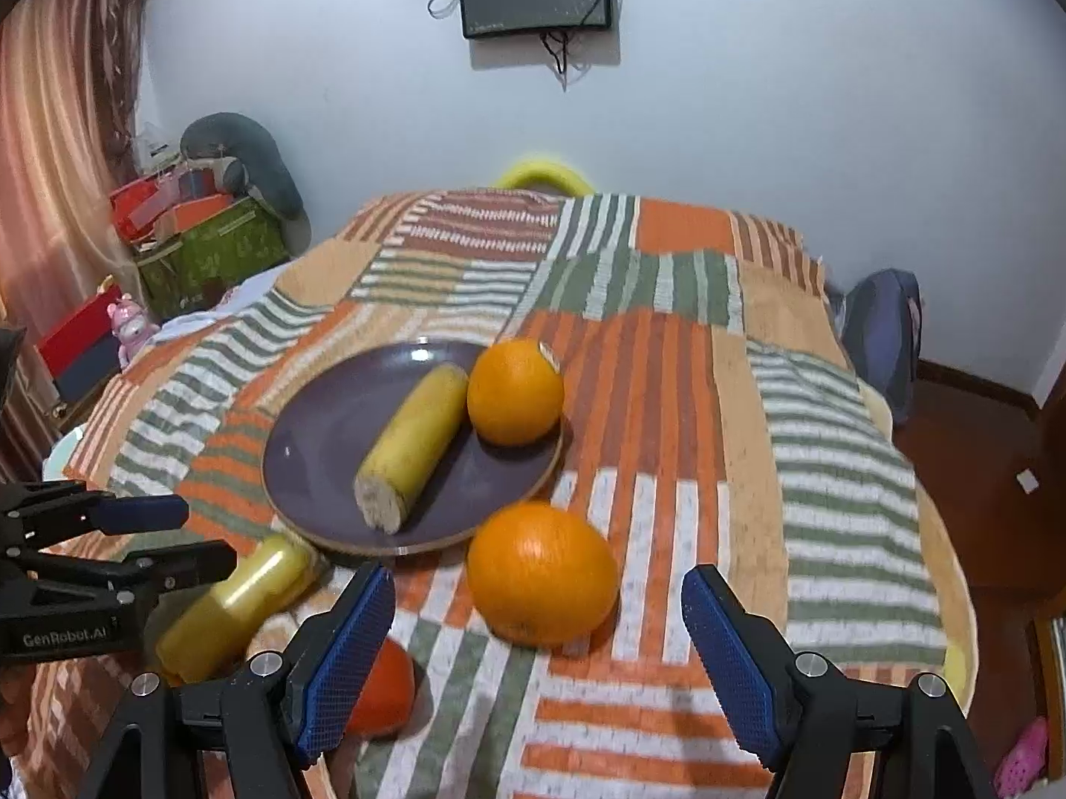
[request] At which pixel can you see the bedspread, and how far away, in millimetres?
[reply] x=697, y=425, 287 mm
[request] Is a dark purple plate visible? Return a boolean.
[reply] True
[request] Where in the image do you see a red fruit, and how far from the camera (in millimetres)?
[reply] x=382, y=689, 153 mm
